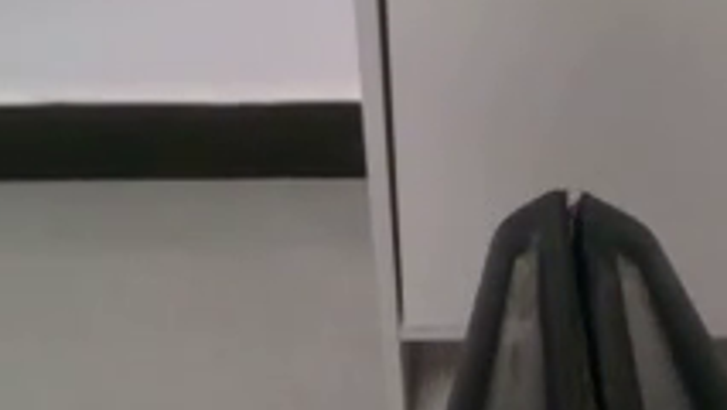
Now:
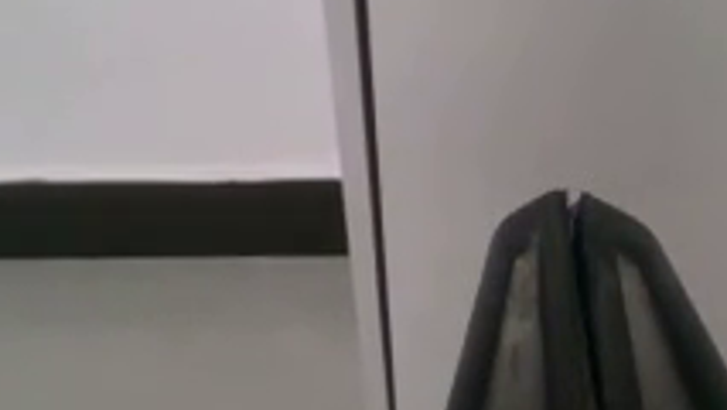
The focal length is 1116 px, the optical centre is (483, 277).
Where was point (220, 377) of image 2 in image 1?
[236, 282]
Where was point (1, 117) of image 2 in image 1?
[35, 40]
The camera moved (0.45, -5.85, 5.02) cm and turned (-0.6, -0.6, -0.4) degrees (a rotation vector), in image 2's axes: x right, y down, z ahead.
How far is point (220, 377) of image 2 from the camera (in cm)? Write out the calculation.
In image 1: (236, 282)
Lens distortion: small
Without the rotation = (236, 282) rotated by (0.6, 0.6, 0.4) degrees = (248, 269)
Shift in y = 269 - 377 = -108 px
Pixels from centre = 269 - 277 = -8 px
Depth = (focal length * move down - pixels from centre * move ahead) / shift = (1116 * (-5.85) - (-8) * 5.02) / (-108) = (-6528.6 - (-40.16)) / (-108) = -6488.44 / (-108) = 60.1 cm
